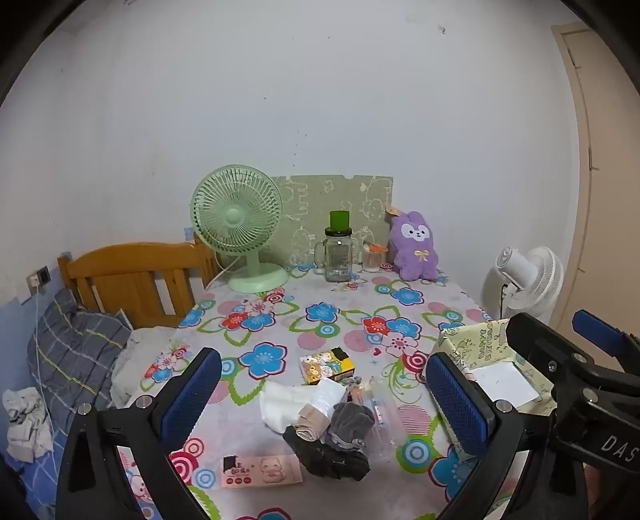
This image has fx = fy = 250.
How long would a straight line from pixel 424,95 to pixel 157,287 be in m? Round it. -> roughly 1.15 m
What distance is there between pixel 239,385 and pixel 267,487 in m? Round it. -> roughly 0.17 m
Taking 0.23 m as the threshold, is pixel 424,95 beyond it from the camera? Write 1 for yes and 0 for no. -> 1
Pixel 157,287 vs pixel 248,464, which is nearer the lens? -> pixel 248,464
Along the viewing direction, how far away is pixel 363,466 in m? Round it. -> roughly 0.19 m
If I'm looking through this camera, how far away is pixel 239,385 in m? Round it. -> roughly 0.34 m
